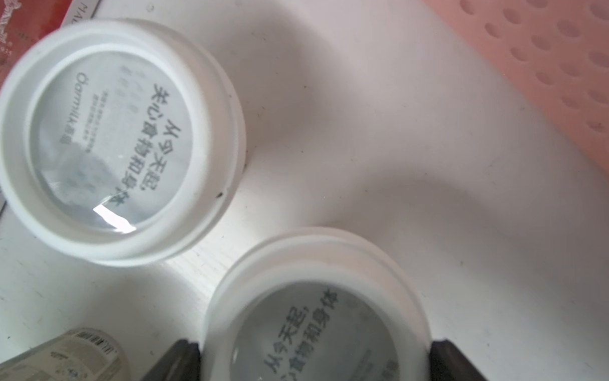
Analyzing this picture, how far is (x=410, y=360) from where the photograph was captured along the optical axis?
9.5 centimetres

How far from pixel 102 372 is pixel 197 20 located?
0.536 feet

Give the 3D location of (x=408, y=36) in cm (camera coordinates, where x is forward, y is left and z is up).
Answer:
(16.4, -5.2, 7.2)

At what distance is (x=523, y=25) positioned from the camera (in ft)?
0.409

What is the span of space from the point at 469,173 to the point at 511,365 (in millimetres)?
92

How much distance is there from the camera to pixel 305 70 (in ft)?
0.546

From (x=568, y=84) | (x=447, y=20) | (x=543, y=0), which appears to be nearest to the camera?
(x=543, y=0)

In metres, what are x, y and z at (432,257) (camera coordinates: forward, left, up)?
(0.171, -0.064, -0.031)

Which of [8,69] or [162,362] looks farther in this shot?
[8,69]

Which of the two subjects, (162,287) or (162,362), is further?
(162,287)

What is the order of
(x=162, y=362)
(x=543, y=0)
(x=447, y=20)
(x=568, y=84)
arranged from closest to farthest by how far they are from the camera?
(x=162, y=362) < (x=543, y=0) < (x=568, y=84) < (x=447, y=20)

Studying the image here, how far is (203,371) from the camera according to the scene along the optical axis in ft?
0.321

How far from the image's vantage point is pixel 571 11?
0.103 meters

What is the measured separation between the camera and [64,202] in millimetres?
100

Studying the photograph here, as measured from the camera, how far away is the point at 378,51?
16.5cm

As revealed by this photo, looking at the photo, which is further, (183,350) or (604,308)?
(604,308)

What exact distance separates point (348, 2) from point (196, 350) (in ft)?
0.507

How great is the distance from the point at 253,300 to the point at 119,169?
55 mm

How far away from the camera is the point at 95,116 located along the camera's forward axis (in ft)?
0.337

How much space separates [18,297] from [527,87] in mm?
273

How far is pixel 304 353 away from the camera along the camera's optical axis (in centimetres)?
10.1

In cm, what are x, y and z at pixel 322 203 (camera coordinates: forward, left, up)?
(17.1, -0.9, -0.6)

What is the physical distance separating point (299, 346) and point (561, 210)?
14.9 cm
